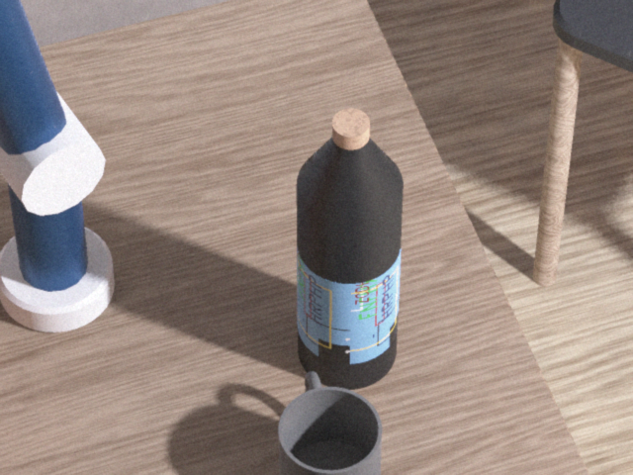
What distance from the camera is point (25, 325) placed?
7.919 feet

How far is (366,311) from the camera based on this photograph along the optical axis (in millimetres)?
2290

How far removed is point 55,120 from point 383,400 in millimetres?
389

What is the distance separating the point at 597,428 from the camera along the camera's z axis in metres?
3.108

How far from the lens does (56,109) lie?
7.324 ft

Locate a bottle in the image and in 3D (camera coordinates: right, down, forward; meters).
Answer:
(348, 256), at (0.026, 0.016, 2.226)

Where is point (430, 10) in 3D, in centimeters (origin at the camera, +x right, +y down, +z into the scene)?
(14.8, -29.4, 350.6)

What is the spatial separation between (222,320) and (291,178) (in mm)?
174

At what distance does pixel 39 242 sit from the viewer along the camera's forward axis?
7.695 feet

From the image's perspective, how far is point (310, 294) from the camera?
7.516 ft

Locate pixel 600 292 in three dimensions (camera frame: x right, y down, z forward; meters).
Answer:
(0.339, 0.065, 3.228)

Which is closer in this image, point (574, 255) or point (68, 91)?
point (68, 91)

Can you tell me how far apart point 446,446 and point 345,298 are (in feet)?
0.564

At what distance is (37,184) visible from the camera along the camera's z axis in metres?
2.250

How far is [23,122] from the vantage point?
2206 mm

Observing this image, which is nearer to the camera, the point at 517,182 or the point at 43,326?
the point at 43,326

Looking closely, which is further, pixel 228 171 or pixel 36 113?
pixel 228 171

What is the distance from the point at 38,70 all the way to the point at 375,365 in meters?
0.411
